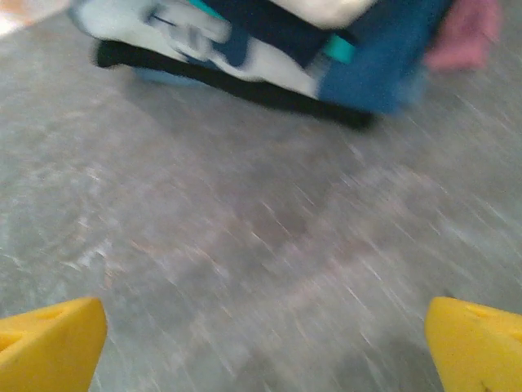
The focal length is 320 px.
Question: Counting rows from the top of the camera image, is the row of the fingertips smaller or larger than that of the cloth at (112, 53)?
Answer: larger

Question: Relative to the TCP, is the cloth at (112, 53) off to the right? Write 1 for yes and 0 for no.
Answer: 0

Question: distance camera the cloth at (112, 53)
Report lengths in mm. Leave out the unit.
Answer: 239

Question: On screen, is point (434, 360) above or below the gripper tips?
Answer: below

